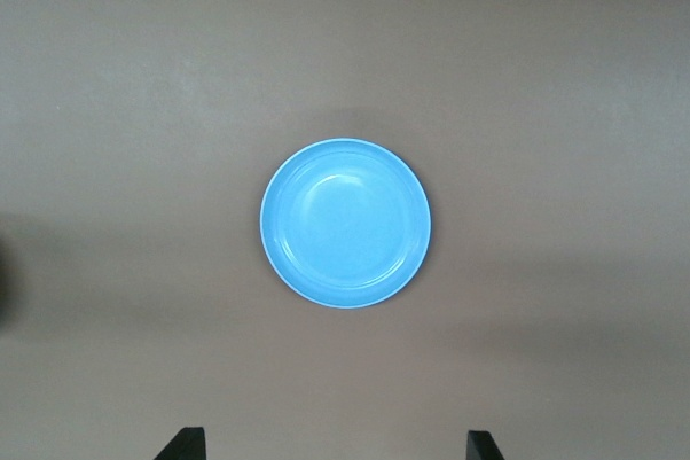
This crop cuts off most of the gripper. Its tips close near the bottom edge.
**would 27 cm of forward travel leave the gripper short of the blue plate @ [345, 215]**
yes

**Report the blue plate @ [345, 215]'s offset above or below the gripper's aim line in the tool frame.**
up: 9.0 cm

